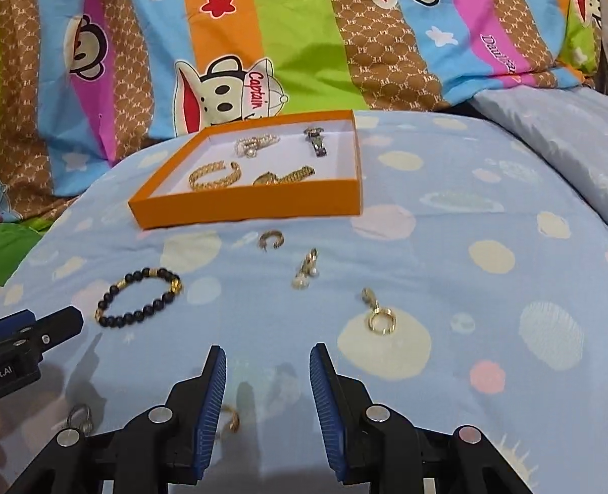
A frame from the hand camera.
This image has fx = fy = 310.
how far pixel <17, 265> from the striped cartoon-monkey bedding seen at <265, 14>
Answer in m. 0.674 metres.
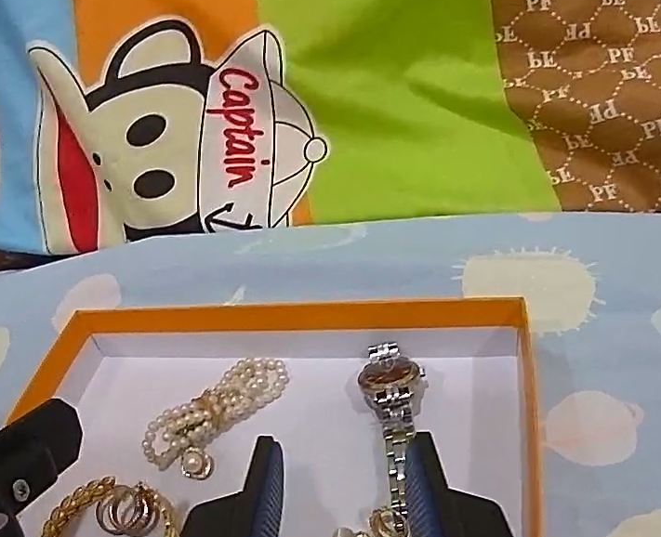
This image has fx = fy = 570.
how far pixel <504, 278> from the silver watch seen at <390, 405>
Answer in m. 0.092 metres.
